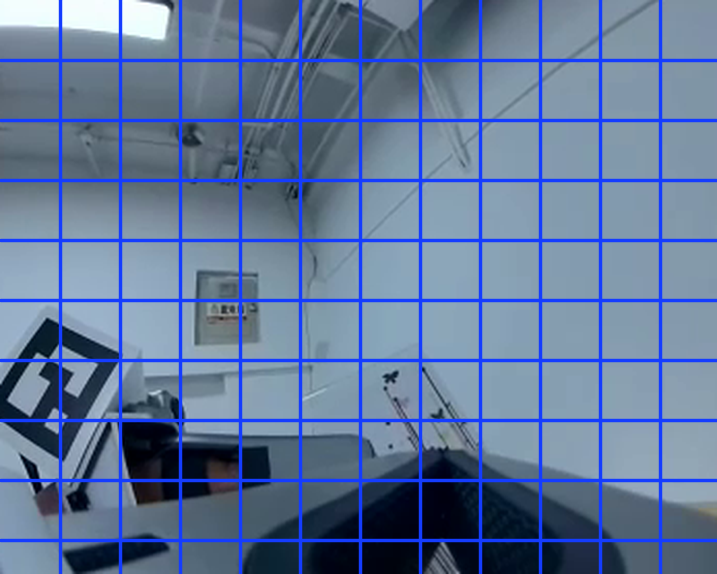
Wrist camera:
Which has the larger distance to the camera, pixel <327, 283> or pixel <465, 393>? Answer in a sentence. That would be pixel <327, 283>.
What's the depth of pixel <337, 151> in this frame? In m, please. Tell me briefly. 2.28 metres or so.
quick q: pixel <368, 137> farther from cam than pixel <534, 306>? Yes
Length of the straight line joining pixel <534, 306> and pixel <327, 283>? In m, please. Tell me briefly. Somewhere around 1.72 metres.
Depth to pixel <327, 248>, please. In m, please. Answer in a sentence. Pixel <327, 248> sits about 2.43 metres away.
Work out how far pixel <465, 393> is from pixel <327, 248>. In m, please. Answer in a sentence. It's about 1.63 metres.
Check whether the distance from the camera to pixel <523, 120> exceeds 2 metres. No
